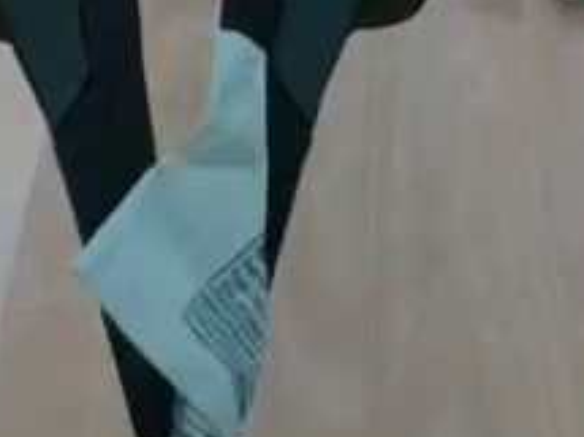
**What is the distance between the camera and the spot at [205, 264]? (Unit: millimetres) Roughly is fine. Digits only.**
96

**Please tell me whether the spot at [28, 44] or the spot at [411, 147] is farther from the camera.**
spot at [411, 147]

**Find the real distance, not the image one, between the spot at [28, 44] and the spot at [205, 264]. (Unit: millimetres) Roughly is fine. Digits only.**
33

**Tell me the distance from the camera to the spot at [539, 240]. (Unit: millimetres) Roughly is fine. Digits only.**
241

